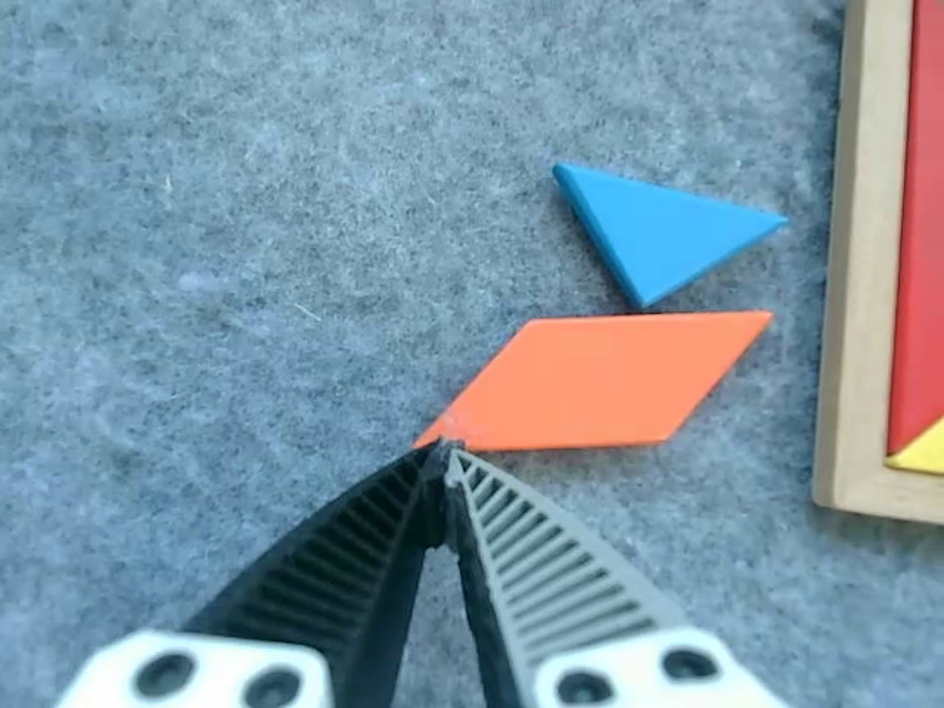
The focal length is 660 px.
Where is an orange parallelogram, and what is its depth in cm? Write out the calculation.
Position in the image: (598, 384)
Endpoints: (590, 317), (595, 447)
Apparent size = √((595 - 590)² + (447 - 317)²) = 130 px
True size ≈ 2.5 cm
Depth = focal length · true size / apparent size = 660 · 2.5 / 130 = 12.7 cm
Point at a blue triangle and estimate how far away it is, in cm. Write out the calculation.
Position in the image: (658, 230)
Endpoints: (641, 306), (670, 189)
Apparent size = √((670 - 641)² + (306 - 189)²) = 121 px
True size ≈ 2.4 cm
Depth = focal length · true size / apparent size = 660 · 2.4 / 121 = 13.1 cm
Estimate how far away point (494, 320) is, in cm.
13.8
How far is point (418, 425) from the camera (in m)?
0.136
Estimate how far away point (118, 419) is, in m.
0.135
